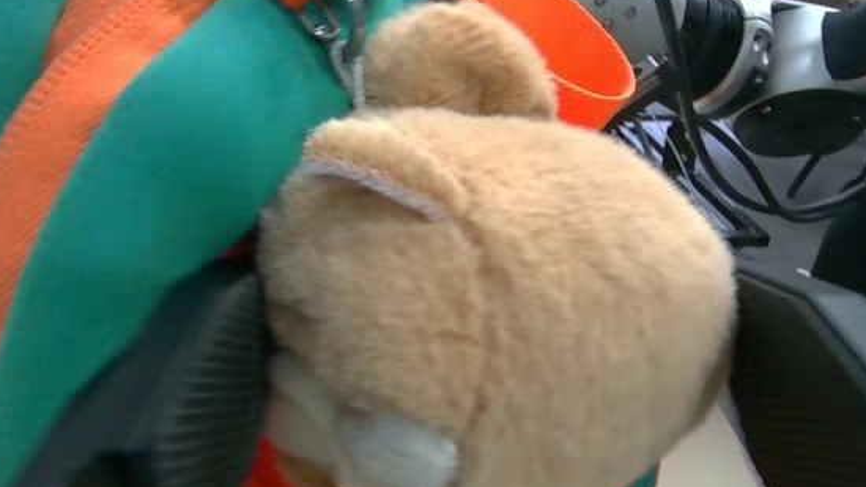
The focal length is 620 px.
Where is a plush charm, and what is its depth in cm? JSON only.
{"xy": [501, 300], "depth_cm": 7.1}
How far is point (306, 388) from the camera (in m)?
0.08
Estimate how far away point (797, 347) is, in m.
0.07
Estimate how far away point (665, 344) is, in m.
0.07
